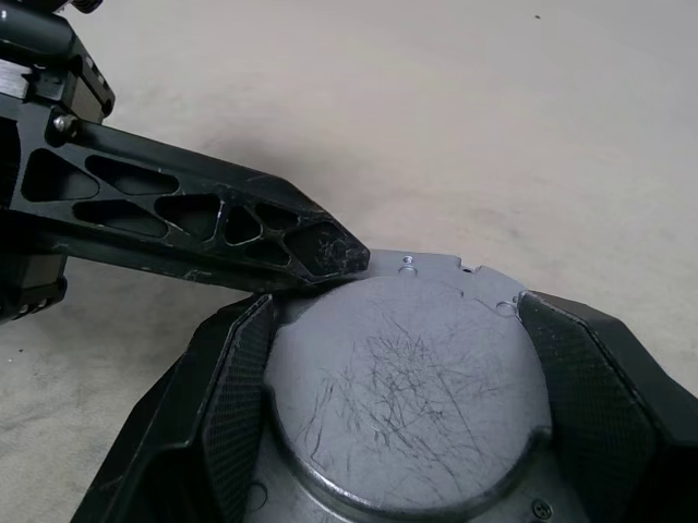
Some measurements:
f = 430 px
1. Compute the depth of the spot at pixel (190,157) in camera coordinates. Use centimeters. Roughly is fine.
Looks like 9 cm.
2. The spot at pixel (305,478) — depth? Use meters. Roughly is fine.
About 0.07 m from the camera.
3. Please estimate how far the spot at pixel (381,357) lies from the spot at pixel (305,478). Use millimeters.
27 mm or so.
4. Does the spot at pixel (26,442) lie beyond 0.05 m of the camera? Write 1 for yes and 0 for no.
1
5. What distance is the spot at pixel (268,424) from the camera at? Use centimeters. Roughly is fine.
Close to 8 cm.
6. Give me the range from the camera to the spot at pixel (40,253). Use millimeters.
88 mm or so.
